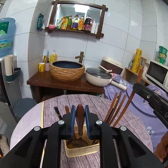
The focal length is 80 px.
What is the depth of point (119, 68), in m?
0.89
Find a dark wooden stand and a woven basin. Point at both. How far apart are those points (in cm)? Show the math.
Dark wooden stand: pixel (61, 84), depth ≈ 72.0 cm
Woven basin: pixel (67, 70), depth ≈ 67.6 cm
Offset in the image plane ≈ 13.2 cm
Depth offset = 72.0 - 67.6 = 4.4 cm
Distance = √(offset in the image plane² + depth offset²) = √(13.2² + 4.4²) = 13.9 cm
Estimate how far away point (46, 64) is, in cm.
90.3
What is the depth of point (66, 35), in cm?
87.4
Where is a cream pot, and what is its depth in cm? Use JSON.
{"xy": [98, 77], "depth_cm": 70.7}
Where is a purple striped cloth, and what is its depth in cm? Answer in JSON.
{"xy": [93, 102], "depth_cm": 55.9}
